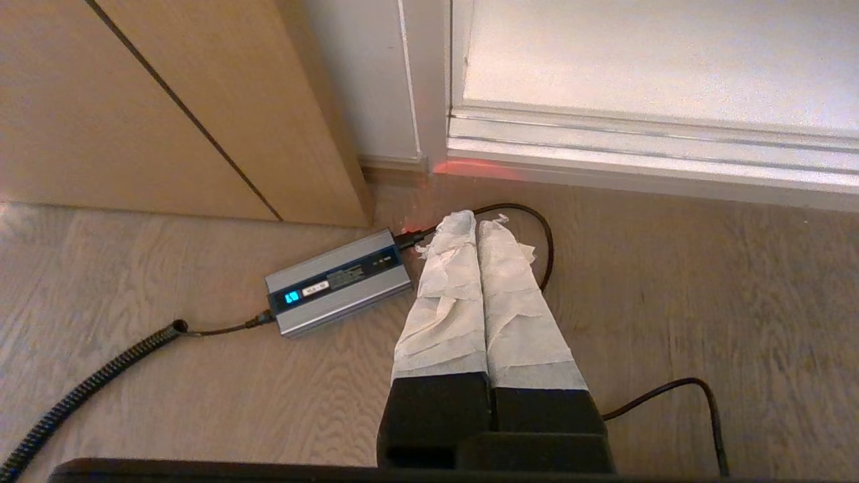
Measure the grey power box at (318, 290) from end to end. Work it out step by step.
Real size ~ 22.0 cm
Endpoints: (271, 309), (400, 258)
Size in the image = sqrt((400 - 271)**2 + (309 - 258)**2) = 139 px
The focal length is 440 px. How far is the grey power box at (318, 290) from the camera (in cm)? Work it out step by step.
Distance from the camera = focal length * real size / size in the image = 440 * 22.0 / 139 = 69.6 cm
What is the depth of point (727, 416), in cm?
66.5
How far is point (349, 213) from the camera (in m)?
0.732
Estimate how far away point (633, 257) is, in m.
0.760
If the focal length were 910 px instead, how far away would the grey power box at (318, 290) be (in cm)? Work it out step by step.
Distance from the camera = focal length * real size / size in the image = 910 * 22.0 / 139 = 144.0 cm
